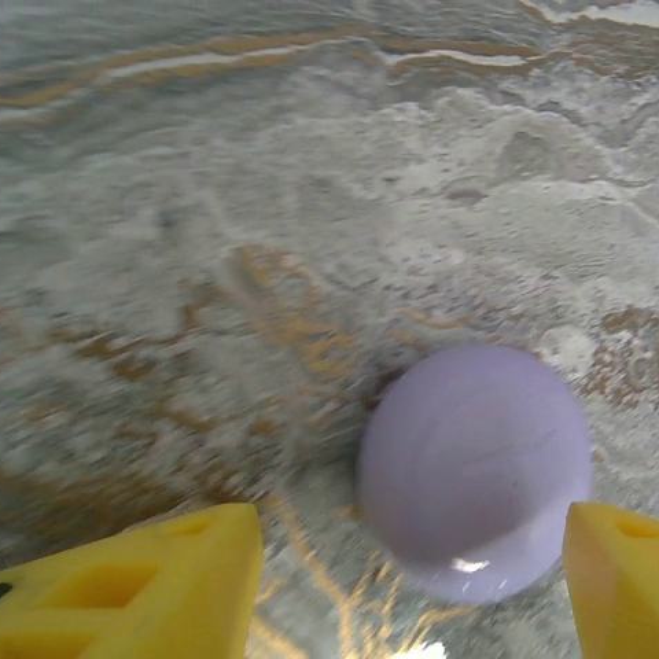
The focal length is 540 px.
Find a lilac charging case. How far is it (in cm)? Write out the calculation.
Pixel: (474, 466)
Edges: (384, 544), (573, 396)
Size in pixels = √((573 − 384)² + (544 − 396)²) = 240 px
Physical size ≈ 4.7 cm
Depth = focal length × physical size ÷ size in pixels = 540 × 4.7 ÷ 240 = 10.6 cm
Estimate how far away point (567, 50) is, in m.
0.131
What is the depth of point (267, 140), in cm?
9.9
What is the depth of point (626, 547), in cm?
7.1
